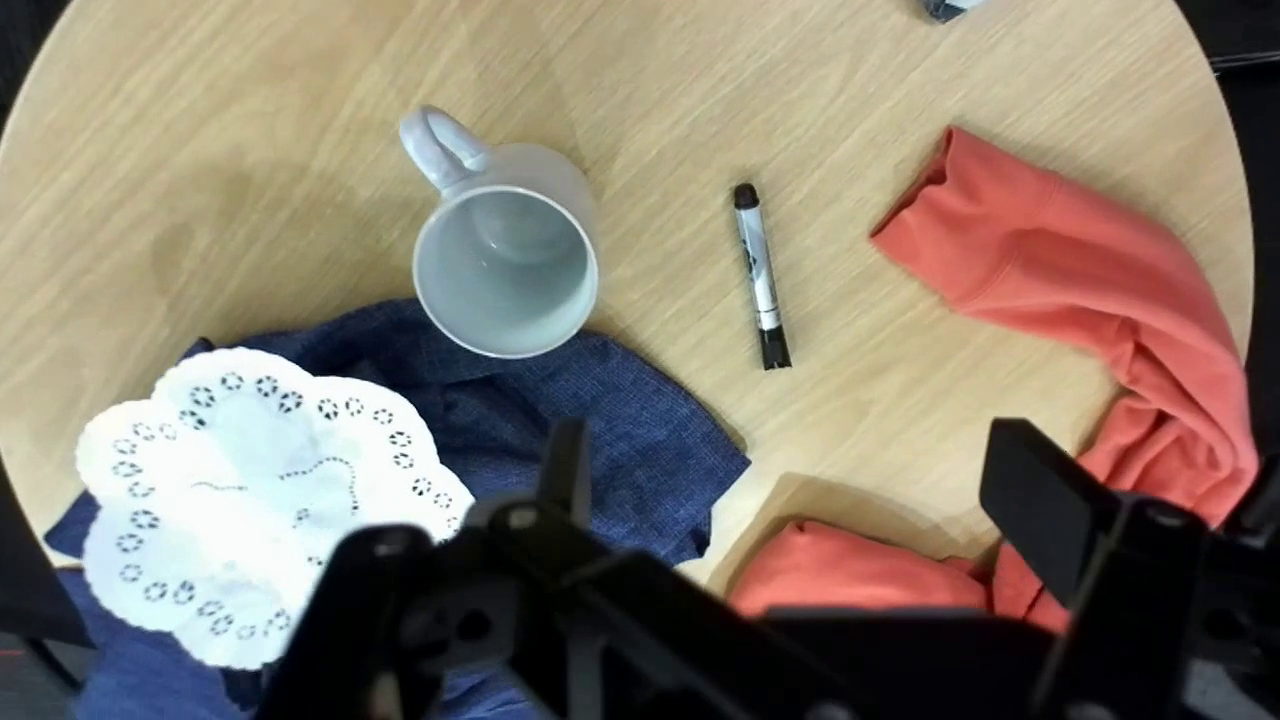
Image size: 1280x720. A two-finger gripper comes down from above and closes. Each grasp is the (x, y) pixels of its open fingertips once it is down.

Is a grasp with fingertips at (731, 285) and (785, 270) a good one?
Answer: Yes

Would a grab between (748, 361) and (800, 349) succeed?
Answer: No

